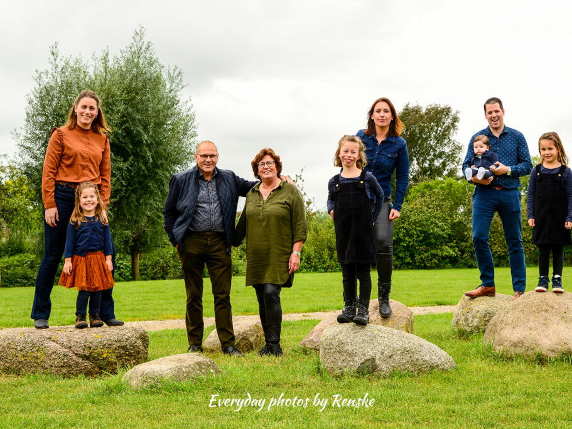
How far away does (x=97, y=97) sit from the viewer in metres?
6.14

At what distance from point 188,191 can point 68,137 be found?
1453mm

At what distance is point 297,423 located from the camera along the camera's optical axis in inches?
159

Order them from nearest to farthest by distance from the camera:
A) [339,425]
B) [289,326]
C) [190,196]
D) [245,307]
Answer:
[339,425], [190,196], [289,326], [245,307]

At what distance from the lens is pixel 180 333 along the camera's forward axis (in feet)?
30.1

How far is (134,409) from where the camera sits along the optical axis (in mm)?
4460

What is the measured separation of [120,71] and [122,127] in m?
3.09

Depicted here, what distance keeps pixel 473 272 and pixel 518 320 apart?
67.3ft

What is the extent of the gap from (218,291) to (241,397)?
196 cm

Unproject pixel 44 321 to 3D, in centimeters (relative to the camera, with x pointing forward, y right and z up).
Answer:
(614, -274, -122)

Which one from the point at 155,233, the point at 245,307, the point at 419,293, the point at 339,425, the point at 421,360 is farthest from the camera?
the point at 155,233

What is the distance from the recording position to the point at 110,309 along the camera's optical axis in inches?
249

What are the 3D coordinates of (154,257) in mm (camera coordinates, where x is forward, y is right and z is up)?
(26527, -6499, -2137)

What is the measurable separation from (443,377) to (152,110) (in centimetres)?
2013

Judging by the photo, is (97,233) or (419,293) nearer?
(97,233)

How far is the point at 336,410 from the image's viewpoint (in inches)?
172

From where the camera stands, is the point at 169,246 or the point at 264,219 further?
the point at 169,246

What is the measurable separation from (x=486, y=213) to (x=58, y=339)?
5336 millimetres

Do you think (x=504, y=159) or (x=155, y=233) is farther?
(x=155, y=233)

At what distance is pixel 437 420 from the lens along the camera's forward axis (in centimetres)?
409

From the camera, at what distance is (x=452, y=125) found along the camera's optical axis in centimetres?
4463

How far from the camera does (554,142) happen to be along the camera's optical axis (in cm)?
644

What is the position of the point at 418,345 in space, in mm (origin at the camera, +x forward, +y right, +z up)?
(5579, 1381, -1362)
